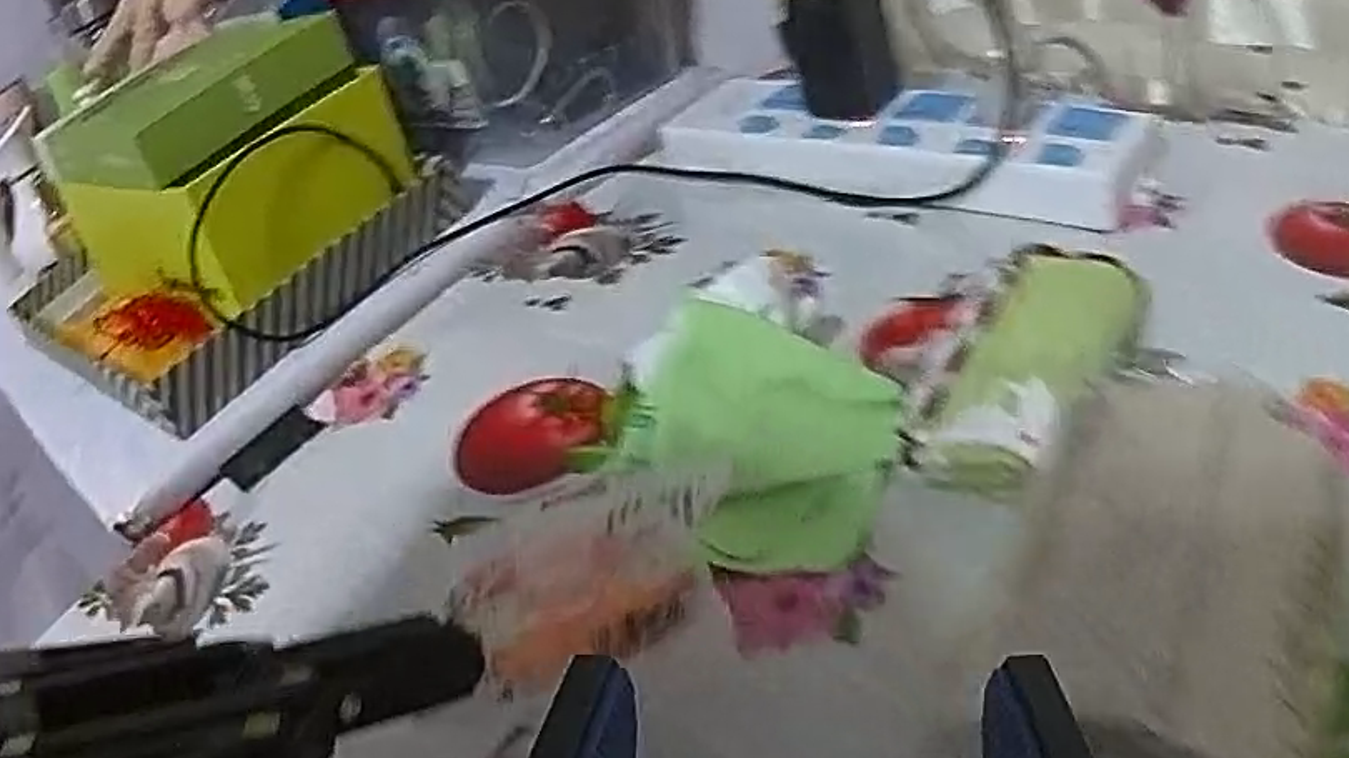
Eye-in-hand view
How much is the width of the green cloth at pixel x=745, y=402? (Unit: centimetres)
7.3
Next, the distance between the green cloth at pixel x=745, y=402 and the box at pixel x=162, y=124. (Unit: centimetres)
32.0
